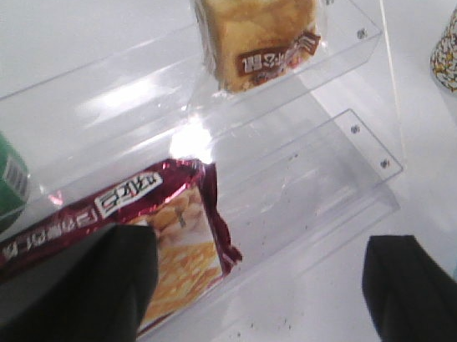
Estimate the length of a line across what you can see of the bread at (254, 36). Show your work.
Real size ~ 8.2 cm
Edges: (201, 38), (320, 34)
Apparent size = sqrt((320 - 201)**2 + (38 - 34)**2) = 119 px
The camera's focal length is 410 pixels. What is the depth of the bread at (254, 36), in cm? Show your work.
Depth = focal length * real size / apparent size = 410 * 8.2 / 119 = 28.3 cm
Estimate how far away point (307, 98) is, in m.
0.447
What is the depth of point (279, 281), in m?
0.348
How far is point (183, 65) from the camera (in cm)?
45.0
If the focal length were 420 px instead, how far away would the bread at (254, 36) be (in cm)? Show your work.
Depth = focal length * real size / apparent size = 420 * 8.2 / 119 = 28.9 cm
